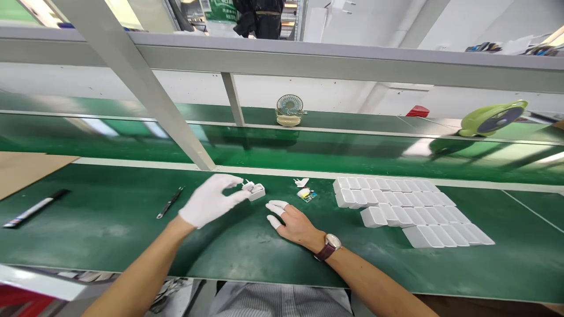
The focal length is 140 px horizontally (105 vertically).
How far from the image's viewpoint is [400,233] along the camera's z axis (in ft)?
1.27

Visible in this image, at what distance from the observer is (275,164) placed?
1.75 metres

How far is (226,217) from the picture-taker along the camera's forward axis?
39.8 cm

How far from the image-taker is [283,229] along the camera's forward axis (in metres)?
0.33

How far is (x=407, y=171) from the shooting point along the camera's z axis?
612mm

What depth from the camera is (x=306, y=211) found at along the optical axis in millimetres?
417

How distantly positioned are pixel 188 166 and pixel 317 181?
1.663 feet

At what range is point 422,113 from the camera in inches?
82.76

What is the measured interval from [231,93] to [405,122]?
4.470 feet

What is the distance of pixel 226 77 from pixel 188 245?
31.51 inches

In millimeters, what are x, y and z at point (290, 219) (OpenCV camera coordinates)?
(15, 187, 324)

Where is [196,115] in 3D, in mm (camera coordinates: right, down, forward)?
(-867, -578, 1363)

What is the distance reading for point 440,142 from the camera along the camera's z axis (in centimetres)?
106.1

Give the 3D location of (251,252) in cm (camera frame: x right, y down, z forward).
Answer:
(-7.9, 29.7, 33.4)

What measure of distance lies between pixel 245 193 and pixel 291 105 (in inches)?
28.46

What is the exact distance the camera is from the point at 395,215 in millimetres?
376
